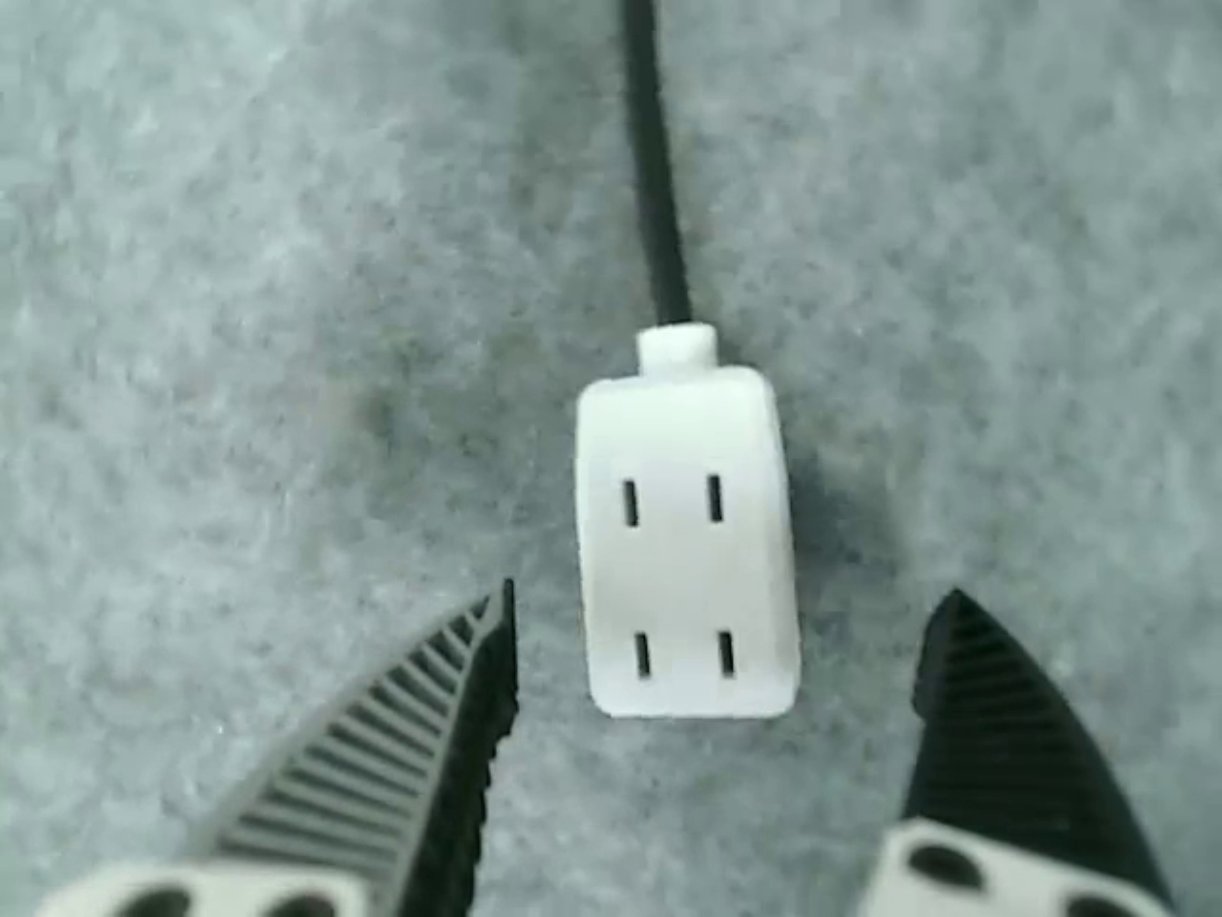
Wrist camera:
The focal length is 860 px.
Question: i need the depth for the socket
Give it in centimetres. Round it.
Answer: I'd estimate 11cm.

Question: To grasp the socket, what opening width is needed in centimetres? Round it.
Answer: Approximately 3cm.

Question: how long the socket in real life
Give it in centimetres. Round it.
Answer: It measures roughly 5cm.

